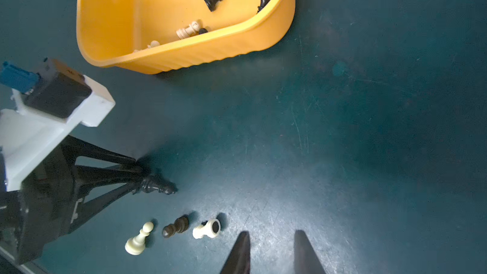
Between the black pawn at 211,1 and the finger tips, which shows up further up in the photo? In the photo, the black pawn at 211,1 appears further up.
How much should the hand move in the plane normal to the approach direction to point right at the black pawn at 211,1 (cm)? That's 6.6 centimetres left and 10.6 centimetres up.
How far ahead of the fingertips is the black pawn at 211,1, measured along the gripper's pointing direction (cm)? 21.5 centimetres.
